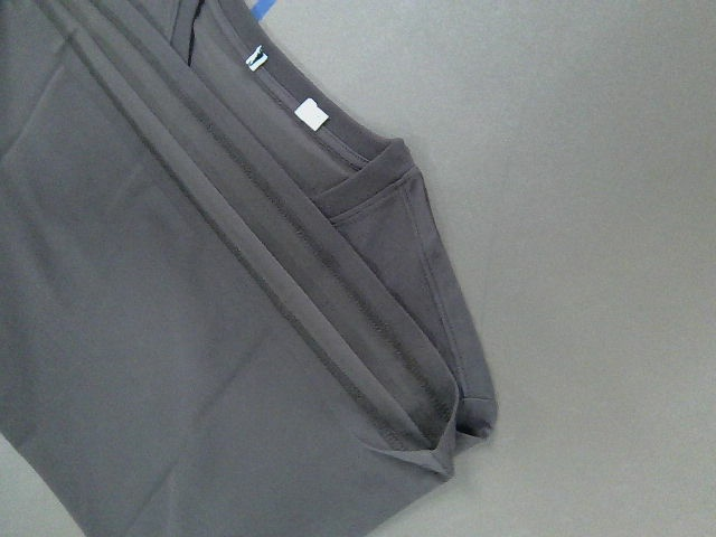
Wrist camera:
- Is it more than 63 centimetres from the camera to the spot at (x=436, y=495)?
- nope
- Camera-to-spot at (x=563, y=205) range?
- 27.2 centimetres
- Let me know the depth of the spot at (x=323, y=418).
- 32.5 centimetres
- What's the camera depth reading for the spot at (x=307, y=123)?
- 31.9 centimetres
- Please compute the straight-line distance between the spot at (x=323, y=418) and the spot at (x=563, y=205).
- 19.0 centimetres
- Quick check: how far is the spot at (x=436, y=495) from the spot at (x=308, y=21)?
- 29.4 centimetres
- Of the two, the spot at (x=696, y=219) and the spot at (x=104, y=445), which one is farther back?
- the spot at (x=104, y=445)
